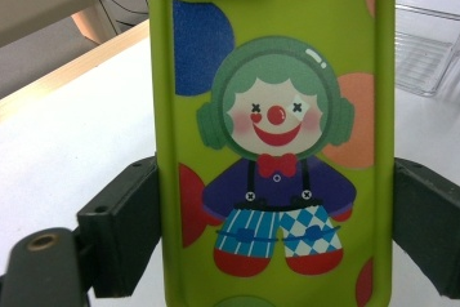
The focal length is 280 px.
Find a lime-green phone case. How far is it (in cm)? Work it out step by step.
Position in the image: (273, 72)
Opposite edges: (157, 152), (392, 152)
Size in the image = 392 - 157 = 235 px
True size ~ 6.7 cm
Depth = focal length * true size / size in the image = 280 * 6.7 / 235 = 8.0 cm
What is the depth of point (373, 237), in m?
0.09
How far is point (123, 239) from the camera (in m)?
0.06
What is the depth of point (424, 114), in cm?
25.0
